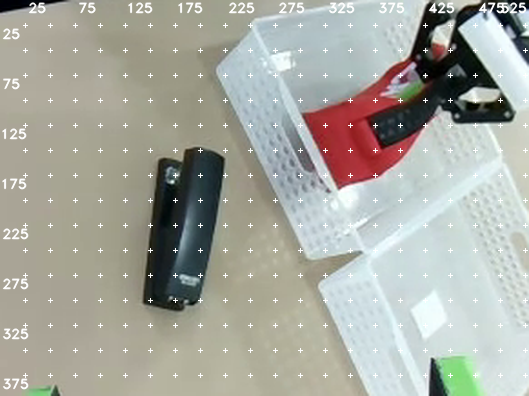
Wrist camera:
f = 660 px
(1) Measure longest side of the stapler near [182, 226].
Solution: ~4.6 inches
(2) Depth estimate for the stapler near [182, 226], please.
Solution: ~18.2 inches
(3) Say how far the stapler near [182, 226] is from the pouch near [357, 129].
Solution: ~6.7 inches
